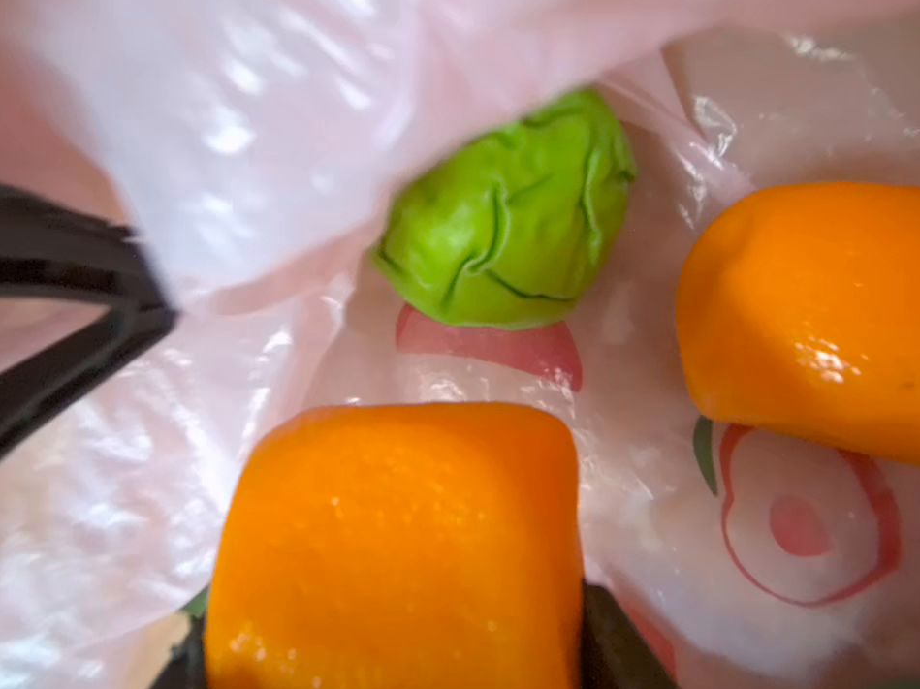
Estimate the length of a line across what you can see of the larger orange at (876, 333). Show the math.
Physical size ≈ 5.3 cm
Opposite edges: (852, 450), (906, 187)
Size in pixels = √((906 − 852)² + (450 − 187)²) = 268 px
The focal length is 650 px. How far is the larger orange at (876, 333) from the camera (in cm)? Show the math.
Distance = focal length × physical size / size in pixels = 650 × 5.3 / 268 = 12.9 cm
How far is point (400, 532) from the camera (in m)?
0.076
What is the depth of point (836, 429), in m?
0.133
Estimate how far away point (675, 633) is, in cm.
18.1
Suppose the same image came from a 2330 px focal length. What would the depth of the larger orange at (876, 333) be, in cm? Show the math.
Distance = focal length × physical size / size in pixels = 2330 × 5.3 / 268 = 46.1 cm
